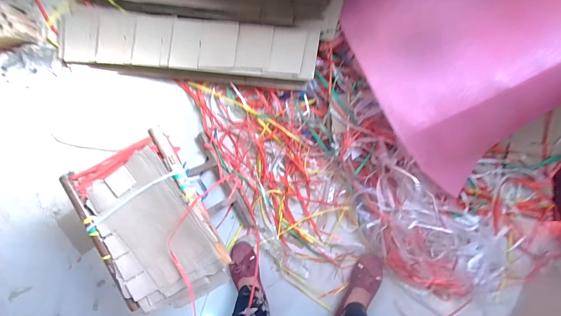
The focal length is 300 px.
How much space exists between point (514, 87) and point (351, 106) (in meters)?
0.341

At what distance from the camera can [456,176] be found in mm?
834

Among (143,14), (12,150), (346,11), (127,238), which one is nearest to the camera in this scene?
(127,238)

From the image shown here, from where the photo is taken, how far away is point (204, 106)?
879 mm

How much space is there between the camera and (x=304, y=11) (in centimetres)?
77.1

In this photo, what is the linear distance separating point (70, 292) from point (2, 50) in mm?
773

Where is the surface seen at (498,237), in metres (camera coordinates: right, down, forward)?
(0.605, 0.220, 0.854)

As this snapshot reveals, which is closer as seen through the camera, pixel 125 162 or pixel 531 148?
pixel 125 162

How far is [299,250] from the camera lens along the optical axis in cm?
90.5

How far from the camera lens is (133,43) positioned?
0.837 meters

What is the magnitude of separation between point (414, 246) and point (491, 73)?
1.579 ft

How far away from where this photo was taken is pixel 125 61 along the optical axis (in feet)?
2.736

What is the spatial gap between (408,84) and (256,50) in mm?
390

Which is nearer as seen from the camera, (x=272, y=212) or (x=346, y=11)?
(x=346, y=11)

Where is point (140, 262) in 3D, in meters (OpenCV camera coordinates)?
(-0.282, 0.210, 0.605)

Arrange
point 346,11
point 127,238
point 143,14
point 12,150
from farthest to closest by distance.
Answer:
point 12,150 → point 143,14 → point 346,11 → point 127,238

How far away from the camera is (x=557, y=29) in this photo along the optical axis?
0.564 metres

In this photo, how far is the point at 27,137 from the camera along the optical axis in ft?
3.088

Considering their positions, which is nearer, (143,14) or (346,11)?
(346,11)

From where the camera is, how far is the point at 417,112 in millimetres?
664

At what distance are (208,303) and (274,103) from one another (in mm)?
629

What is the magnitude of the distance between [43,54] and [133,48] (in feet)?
0.953

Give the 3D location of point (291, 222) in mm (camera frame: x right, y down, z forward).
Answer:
(34, 192, 904)
